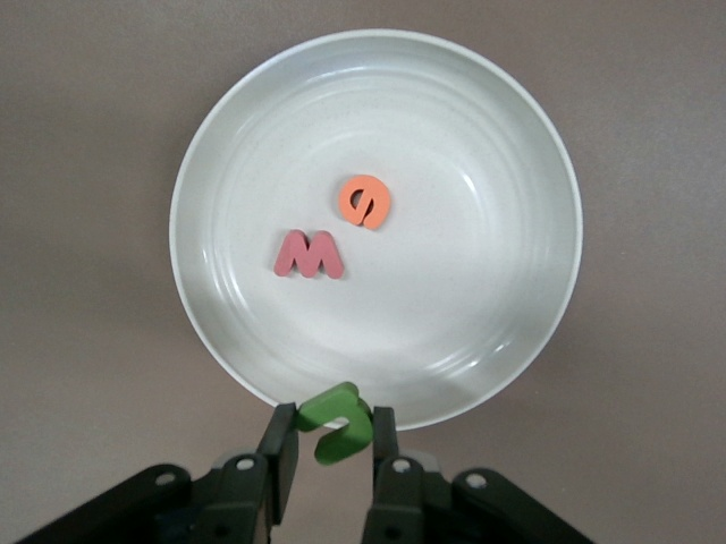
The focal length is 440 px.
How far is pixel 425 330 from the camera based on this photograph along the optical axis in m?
0.24

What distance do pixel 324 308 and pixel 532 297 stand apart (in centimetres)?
11.1

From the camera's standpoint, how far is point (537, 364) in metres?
0.26

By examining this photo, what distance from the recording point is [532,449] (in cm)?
27.5

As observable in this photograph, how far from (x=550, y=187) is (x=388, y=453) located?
0.15m

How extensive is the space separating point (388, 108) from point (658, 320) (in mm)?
194

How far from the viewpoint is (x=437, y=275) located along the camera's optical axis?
9.31 inches

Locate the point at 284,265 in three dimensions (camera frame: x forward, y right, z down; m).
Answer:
(0.232, -0.043, -0.004)

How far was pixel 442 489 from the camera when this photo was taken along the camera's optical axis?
11.5cm

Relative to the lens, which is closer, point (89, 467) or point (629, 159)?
point (629, 159)

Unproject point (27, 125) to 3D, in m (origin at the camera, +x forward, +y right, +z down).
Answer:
(0.220, -0.171, -0.075)

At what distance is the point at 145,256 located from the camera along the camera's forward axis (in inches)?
9.43

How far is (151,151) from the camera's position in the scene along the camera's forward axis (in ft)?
0.73

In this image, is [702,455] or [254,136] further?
[702,455]

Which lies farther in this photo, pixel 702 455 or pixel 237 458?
pixel 702 455

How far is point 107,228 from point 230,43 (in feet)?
0.38

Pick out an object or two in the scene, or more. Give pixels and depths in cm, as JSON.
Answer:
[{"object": "beige plate", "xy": [477, 294], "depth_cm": 23.8}]

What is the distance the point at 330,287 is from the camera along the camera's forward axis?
239mm
